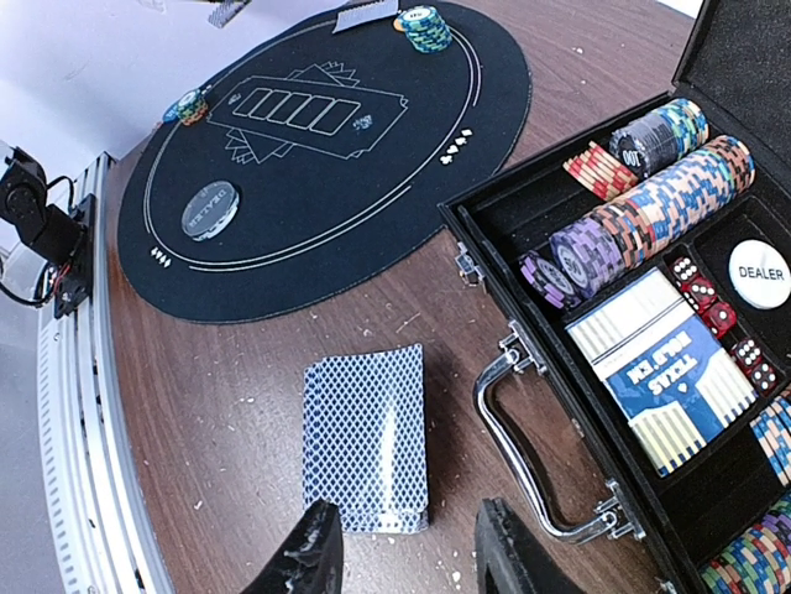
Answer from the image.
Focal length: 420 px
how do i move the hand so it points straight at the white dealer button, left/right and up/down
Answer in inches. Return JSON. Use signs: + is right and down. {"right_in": 8.6, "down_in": -1.0}
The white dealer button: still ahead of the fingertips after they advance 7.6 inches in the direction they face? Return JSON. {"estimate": false}
